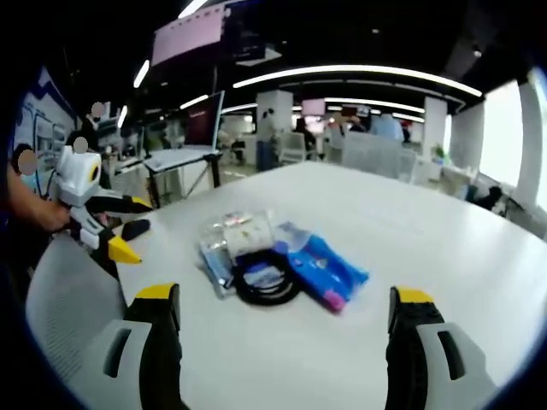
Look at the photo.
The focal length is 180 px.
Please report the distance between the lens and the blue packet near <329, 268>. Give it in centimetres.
Its depth is about 27.6 centimetres.

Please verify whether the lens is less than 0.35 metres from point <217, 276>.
Yes

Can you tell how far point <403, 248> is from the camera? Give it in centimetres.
Looks like 34.2 centimetres.

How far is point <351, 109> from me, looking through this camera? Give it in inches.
115.4 inches from the camera.

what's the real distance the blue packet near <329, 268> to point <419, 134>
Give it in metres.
That's roughly 5.932 metres.

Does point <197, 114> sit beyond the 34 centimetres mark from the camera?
Yes

